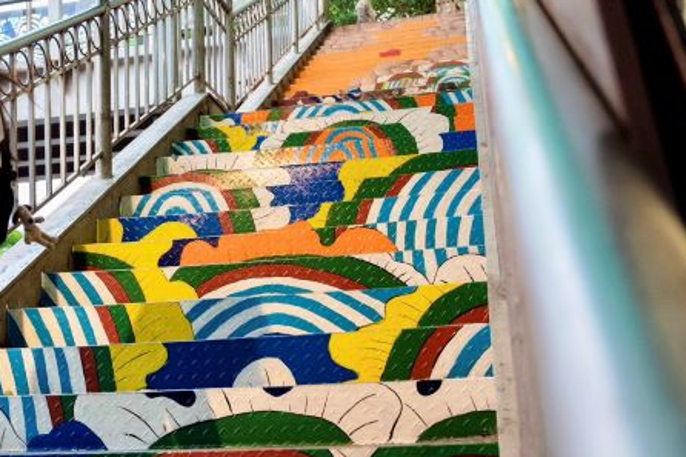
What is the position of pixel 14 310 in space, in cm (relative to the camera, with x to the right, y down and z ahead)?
(-100, 25, 306)

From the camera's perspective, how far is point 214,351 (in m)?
2.68

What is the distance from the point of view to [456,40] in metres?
10.4

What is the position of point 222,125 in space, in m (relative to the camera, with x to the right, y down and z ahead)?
(-0.61, -0.52, 5.19)

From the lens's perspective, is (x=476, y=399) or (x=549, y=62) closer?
(x=549, y=62)

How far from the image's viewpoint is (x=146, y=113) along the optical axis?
4.87 m

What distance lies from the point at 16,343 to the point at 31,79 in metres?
1.03

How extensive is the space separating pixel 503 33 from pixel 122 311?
2.54 meters

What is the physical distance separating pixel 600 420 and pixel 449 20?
11.5 meters

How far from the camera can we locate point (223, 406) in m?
2.41

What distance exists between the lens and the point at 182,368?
106 inches

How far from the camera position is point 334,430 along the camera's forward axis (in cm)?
238

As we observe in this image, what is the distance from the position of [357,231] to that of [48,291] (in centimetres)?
103

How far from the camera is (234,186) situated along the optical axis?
410cm

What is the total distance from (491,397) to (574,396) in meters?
2.07

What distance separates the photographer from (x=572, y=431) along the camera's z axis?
0.94ft

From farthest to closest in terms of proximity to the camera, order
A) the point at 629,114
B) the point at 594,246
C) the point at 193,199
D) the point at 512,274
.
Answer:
1. the point at 193,199
2. the point at 512,274
3. the point at 629,114
4. the point at 594,246

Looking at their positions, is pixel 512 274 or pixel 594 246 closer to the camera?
pixel 594 246

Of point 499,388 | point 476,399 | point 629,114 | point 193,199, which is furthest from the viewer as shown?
point 193,199

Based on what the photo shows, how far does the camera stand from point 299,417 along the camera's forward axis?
2.38 meters

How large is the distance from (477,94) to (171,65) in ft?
11.8

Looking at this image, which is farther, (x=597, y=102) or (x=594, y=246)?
(x=597, y=102)

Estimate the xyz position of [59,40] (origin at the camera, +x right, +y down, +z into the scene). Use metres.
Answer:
(-1.08, -0.72, 3.87)
